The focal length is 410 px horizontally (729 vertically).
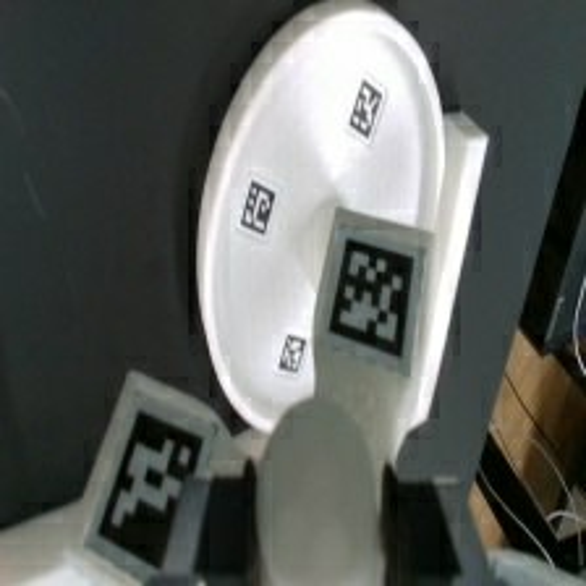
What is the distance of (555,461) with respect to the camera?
97.07 inches

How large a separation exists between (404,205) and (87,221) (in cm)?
23.3

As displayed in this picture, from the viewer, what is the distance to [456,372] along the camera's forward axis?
0.458m

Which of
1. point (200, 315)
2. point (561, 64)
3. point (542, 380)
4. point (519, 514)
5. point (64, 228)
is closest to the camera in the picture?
point (64, 228)

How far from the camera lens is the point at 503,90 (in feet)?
1.166

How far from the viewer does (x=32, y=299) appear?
0.804ft

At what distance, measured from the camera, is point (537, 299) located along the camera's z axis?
3.747 feet

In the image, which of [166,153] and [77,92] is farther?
[166,153]

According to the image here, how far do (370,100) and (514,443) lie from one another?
7.571ft

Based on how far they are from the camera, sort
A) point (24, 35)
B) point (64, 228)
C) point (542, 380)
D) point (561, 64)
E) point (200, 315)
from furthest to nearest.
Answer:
1. point (542, 380)
2. point (561, 64)
3. point (200, 315)
4. point (64, 228)
5. point (24, 35)

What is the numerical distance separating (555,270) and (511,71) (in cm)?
86.9

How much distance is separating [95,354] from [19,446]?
0.059m

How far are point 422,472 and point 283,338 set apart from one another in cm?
24.8

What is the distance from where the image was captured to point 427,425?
1.529 ft

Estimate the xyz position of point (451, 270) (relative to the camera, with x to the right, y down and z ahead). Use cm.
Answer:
(13.2, -0.8, 35.6)

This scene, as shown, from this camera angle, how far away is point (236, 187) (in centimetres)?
26.9

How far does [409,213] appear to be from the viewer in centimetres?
34.7

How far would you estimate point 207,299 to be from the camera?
0.902 ft

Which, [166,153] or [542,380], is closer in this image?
[166,153]

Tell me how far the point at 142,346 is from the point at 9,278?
0.080 meters

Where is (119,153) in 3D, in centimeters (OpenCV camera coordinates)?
(-10.3, -4.4, 24.0)

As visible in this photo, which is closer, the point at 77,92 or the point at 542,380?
the point at 77,92

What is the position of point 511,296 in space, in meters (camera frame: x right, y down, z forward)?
(0.237, 0.005, 0.458)
